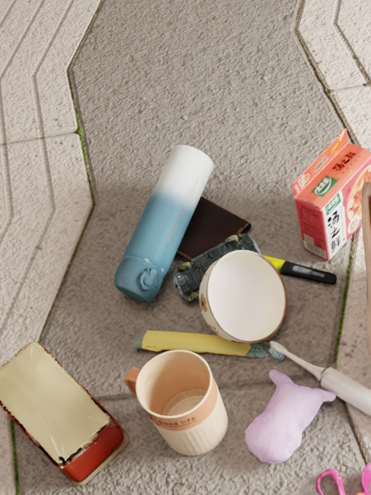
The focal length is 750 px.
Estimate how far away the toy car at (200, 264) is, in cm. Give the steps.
Edges: (177, 291), (250, 236)
Physical span ≈ 11.9 cm
Apparent span = √((250 - 177)² + (291 - 236)²) = 91 px
Depth = focal length · physical span / apparent span = 750 · 11.9 / 91 = 98.1 cm
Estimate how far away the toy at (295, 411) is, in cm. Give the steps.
Edges: (301, 385), (269, 464)
Physical span ≈ 9.5 cm
Apparent span = √((301 - 269)² + (464 - 385)²) = 85 px
Depth = focal length · physical span / apparent span = 750 · 9.5 / 85 = 83.8 cm
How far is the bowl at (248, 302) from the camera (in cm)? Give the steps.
Edges: (243, 249), (244, 343)
Physical span ≈ 11.5 cm
Apparent span = √((244 - 243)² + (343 - 249)²) = 94 px
Depth = focal length · physical span / apparent span = 750 · 11.5 / 94 = 91.8 cm
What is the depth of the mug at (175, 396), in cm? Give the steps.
Edges: (155, 356), (217, 446)
Physical span ≈ 12.3 cm
Apparent span = √((217 - 155)² + (446 - 356)²) = 109 px
Depth = focal length · physical span / apparent span = 750 · 12.3 / 109 = 84.6 cm
